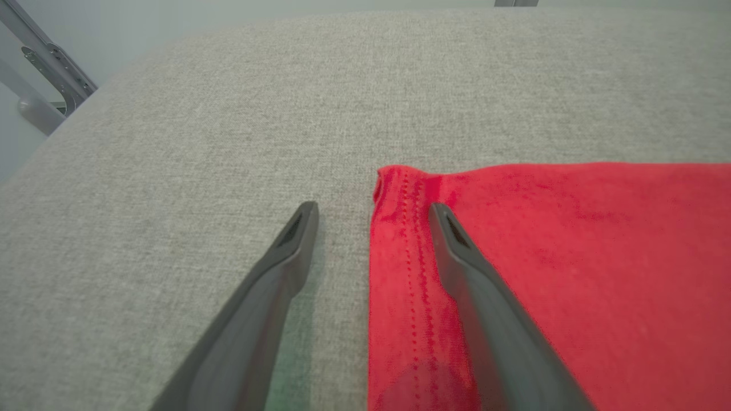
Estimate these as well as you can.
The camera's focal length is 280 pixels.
Operator: From the point at (211, 250), how far is the garment at pixel (571, 257)? In millimetres, please. Roughly is fine. Number only.
Robot: 125
Operator: How far from the camera would you say the point at (354, 155) is? In millimetres, please. Roughly is fine. Number only.
Robot: 124
Operator: How far back from the lens is the garment at pixel (571, 257)? In millimetres, please. Roughly is fine. Number only.
Robot: 87
